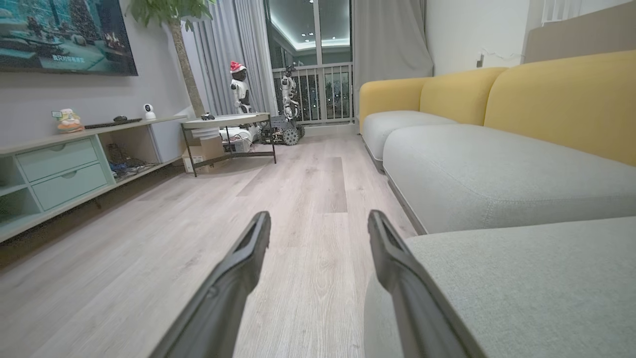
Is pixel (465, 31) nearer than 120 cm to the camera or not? No.
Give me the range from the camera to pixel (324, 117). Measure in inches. It's about 150.2 in away.
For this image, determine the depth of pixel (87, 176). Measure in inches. Roughly 54.6 in.
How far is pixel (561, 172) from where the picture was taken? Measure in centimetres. 63.3 cm from the camera.
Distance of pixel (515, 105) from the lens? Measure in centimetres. Approximately 124.2 cm.
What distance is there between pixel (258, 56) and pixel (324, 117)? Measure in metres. Around 1.248 m.
